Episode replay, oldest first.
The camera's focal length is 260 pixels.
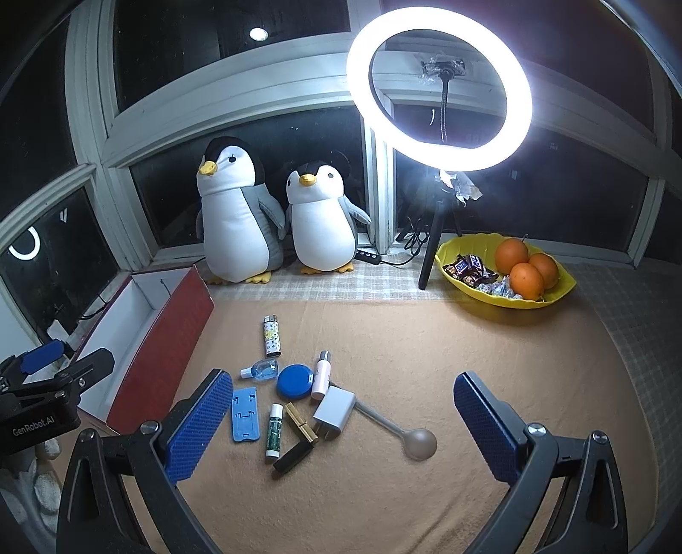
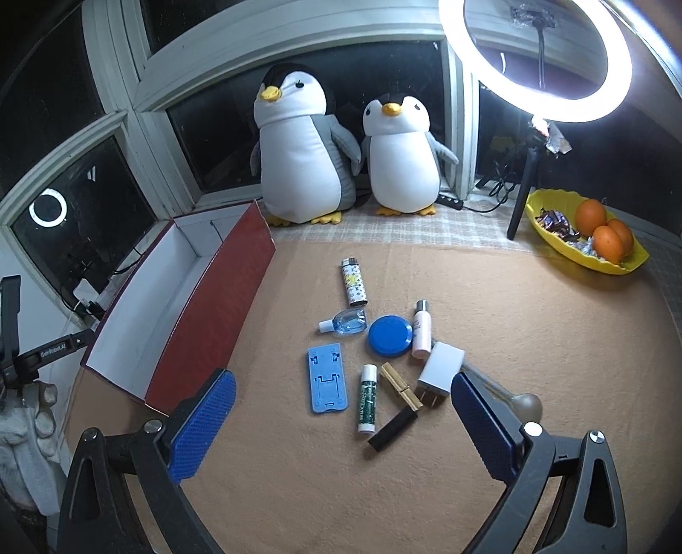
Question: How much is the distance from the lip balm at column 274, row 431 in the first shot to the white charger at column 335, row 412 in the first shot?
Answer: The straight-line distance between the lip balm at column 274, row 431 in the first shot and the white charger at column 335, row 412 in the first shot is 7.8 cm.

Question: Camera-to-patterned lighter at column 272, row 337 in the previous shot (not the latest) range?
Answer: The photo places the patterned lighter at column 272, row 337 in the previous shot (not the latest) at a depth of 39.6 cm.

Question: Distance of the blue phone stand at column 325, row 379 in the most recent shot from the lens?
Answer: The camera is separated from the blue phone stand at column 325, row 379 in the most recent shot by 27.2 cm.

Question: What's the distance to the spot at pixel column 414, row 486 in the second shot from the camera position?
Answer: The spot at pixel column 414, row 486 in the second shot sits 18.9 cm from the camera.

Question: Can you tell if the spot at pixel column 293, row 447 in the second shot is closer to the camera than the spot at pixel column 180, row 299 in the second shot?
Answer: Yes

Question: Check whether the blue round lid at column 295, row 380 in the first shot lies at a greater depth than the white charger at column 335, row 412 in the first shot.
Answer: Yes

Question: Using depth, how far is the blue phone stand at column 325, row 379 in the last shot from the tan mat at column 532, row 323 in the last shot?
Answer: The real-world distance between the blue phone stand at column 325, row 379 in the last shot and the tan mat at column 532, row 323 in the last shot is approximately 26.3 cm.

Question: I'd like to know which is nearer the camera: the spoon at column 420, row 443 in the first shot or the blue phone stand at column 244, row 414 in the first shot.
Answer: Between the spoon at column 420, row 443 in the first shot and the blue phone stand at column 244, row 414 in the first shot, the lens is nearest to the spoon.

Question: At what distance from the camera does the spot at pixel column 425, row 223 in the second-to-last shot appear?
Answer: Seen from the camera, the spot at pixel column 425, row 223 in the second-to-last shot lies at a depth of 47.8 cm.

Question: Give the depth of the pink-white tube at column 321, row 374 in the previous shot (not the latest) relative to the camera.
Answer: The pink-white tube at column 321, row 374 in the previous shot (not the latest) has a depth from the camera of 33.1 cm.

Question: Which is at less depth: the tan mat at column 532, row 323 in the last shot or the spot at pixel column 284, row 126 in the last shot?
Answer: For the tan mat at column 532, row 323 in the last shot versus the spot at pixel column 284, row 126 in the last shot, closer to the camera is the tan mat at column 532, row 323 in the last shot.

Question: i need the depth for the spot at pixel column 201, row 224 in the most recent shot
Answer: The photo places the spot at pixel column 201, row 224 in the most recent shot at a depth of 40.0 cm.

